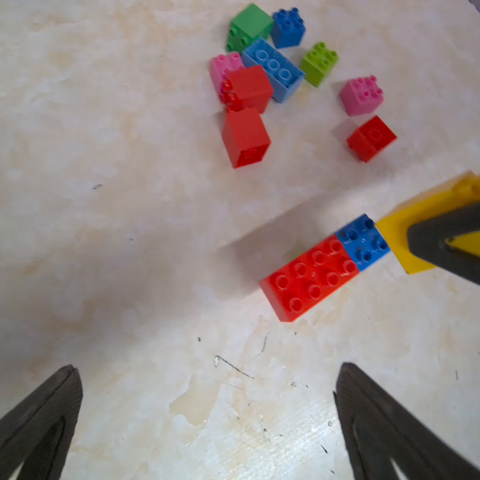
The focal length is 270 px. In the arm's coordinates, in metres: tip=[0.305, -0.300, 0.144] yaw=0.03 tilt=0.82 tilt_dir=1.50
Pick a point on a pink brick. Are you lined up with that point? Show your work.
Pink brick: pixel (359, 94)
Where the gripper would land if lowered vertically: (187, 353)
Offset right in the image ~ 0.180 m
Offset up in the image ~ 0.242 m
Image right, in the arm's axes = (cos(yaw), sin(yaw)) = (cos(0.03), sin(0.03)) = (1.000, 0.030)
Image up, in the arm's axes = (-sin(yaw), cos(yaw)) = (-0.030, 1.000)
Move = offset right * image right + offset up * image up = 0.180 * (1.000, 0.030) + 0.242 * (-0.030, 1.000) = (0.173, 0.247) m
Target = tip + move = (0.305, -0.300) + (0.173, 0.247) = (0.478, -0.053) m
Length of the move = sqrt(0.173**2 + 0.247**2) = 0.302 m
Lined up (within 0.02 m)? 0.302 >= 0.02, so no
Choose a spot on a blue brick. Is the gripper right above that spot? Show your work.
Blue brick: pixel (365, 244)
Where the gripper would land if lowered vertically: (187, 353)
Offset right in the image ~ 0.127 m
Offset up in the image ~ 0.072 m
Image right, in the arm's axes = (cos(yaw), sin(yaw)) = (cos(0.03), sin(0.03)) = (1.000, 0.030)
Image up, in the arm's axes = (-sin(yaw), cos(yaw)) = (-0.030, 1.000)
Move = offset right * image right + offset up * image up = 0.127 * (1.000, 0.030) + 0.072 * (-0.030, 1.000) = (0.125, 0.076) m
Target = tip + move = (0.305, -0.300) + (0.125, 0.076) = (0.430, -0.224) m
Length of the move = sqrt(0.125**2 + 0.076**2) = 0.146 m
Lined up (within 0.02 m)? 0.146 >= 0.02, so no
